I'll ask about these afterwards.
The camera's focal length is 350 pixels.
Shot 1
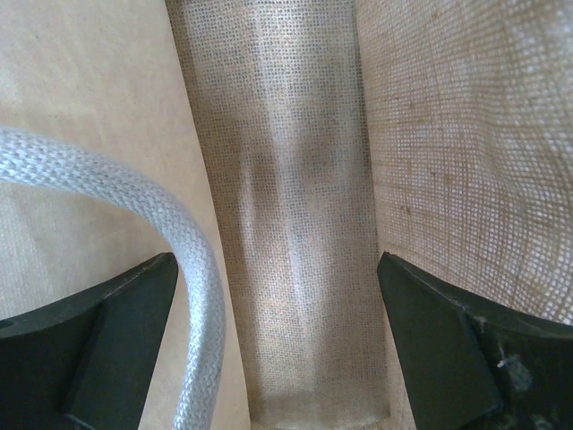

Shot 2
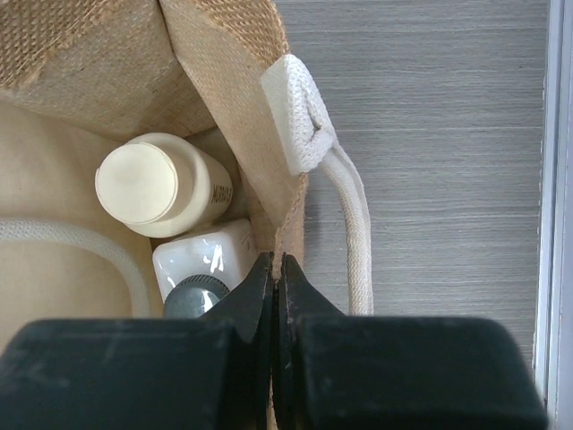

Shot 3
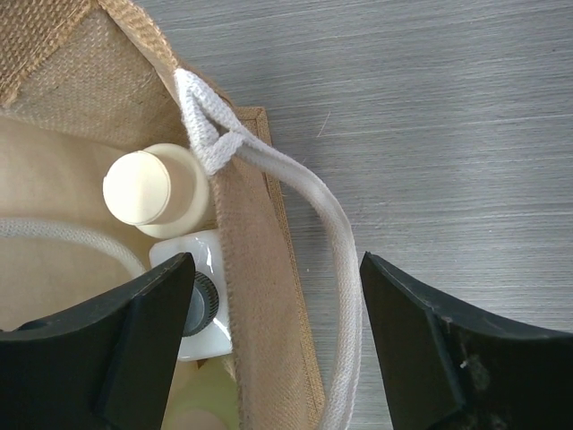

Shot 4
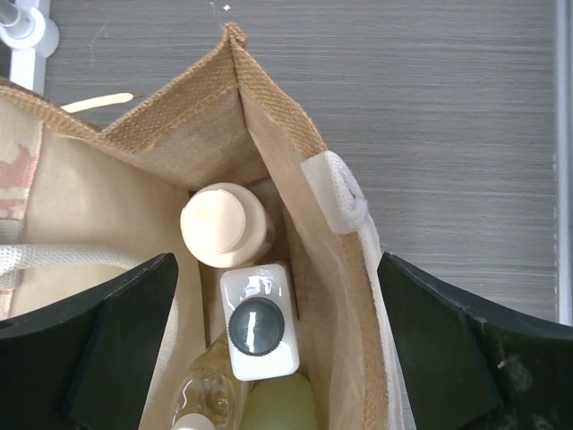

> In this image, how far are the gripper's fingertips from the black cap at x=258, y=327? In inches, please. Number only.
3.3
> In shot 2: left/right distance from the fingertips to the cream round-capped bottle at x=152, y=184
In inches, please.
2.7 to the left
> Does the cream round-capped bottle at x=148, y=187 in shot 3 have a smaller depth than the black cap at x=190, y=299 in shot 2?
No
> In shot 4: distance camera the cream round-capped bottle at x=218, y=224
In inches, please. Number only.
9.7
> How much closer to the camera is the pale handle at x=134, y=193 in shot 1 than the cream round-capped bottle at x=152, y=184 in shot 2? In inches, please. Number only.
3.0
